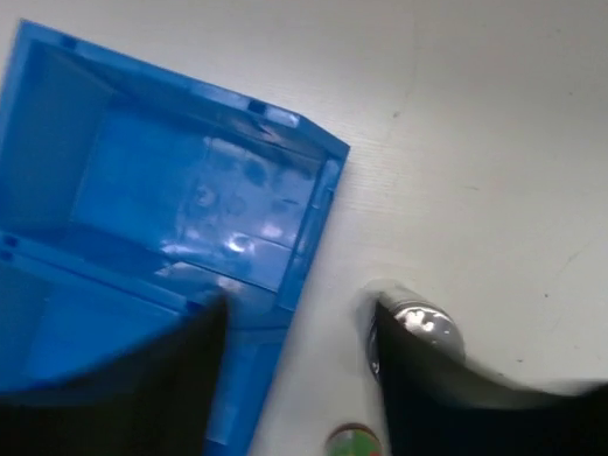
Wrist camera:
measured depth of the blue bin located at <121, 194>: 424 mm.
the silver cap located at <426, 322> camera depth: 266 mm.
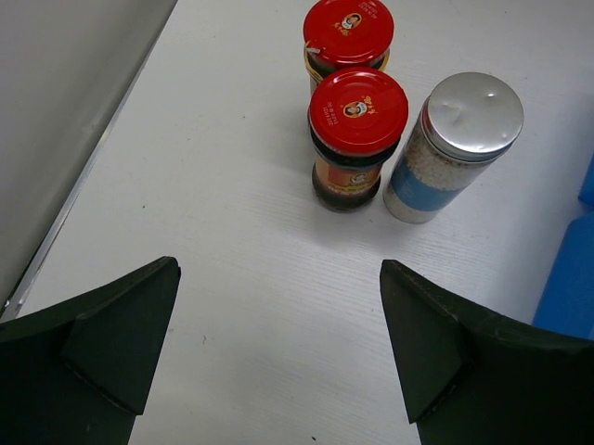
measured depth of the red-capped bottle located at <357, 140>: 236 mm.
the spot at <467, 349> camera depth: 74 mm.
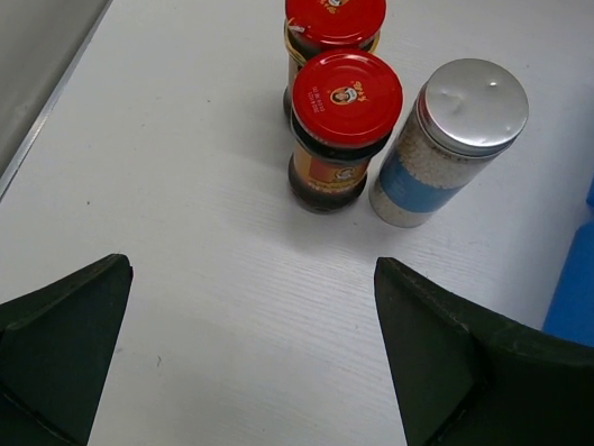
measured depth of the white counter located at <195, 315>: 351 mm.
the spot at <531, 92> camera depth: 427 mm.
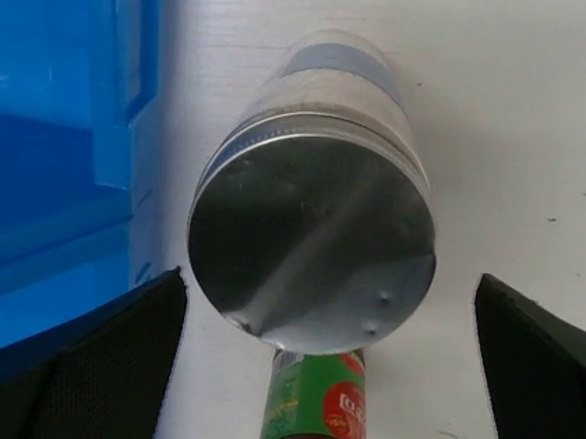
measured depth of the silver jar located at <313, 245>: 122 mm.
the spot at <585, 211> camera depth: 268 mm.
